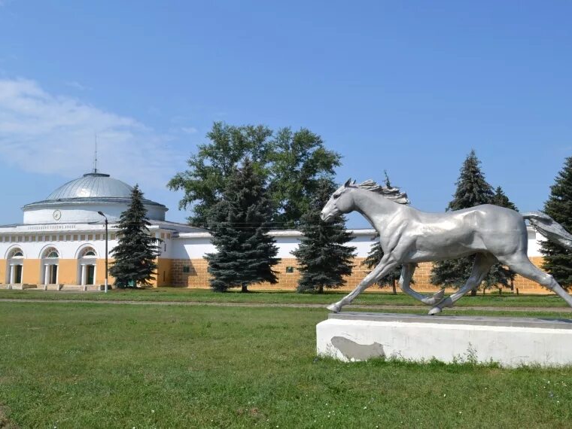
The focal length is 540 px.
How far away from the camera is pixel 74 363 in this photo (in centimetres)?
833

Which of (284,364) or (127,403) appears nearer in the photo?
(127,403)

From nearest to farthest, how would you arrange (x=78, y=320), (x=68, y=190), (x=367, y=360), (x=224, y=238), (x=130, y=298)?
(x=367, y=360) → (x=78, y=320) → (x=130, y=298) → (x=224, y=238) → (x=68, y=190)

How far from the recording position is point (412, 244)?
26.3 feet

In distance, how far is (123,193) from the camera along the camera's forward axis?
5840 centimetres

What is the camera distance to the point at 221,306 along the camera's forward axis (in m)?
21.9

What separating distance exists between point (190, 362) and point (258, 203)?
28.6m

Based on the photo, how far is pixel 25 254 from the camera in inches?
1982

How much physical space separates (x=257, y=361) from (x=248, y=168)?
2988 cm

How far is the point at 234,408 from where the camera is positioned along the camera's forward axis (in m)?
5.55

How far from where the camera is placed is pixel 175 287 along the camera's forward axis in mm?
44972

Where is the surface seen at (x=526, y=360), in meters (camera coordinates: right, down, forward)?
(3.16, 1.91, 7.02)

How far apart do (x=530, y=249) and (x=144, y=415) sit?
33196 millimetres

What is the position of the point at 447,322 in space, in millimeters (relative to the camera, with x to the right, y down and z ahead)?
(2295, 1535, 7626)

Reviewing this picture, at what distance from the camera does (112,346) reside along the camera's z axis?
1014 centimetres

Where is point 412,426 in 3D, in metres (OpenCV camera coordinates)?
(1.14, 1.91, 4.85)

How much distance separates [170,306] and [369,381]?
1620cm

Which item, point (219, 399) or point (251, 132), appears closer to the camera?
point (219, 399)

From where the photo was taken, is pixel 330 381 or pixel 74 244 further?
pixel 74 244

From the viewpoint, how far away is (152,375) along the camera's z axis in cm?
723

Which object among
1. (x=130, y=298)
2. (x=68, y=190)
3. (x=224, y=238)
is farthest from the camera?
(x=68, y=190)

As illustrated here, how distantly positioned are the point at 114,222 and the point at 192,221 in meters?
11.8

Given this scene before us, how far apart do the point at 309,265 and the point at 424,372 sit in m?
27.5
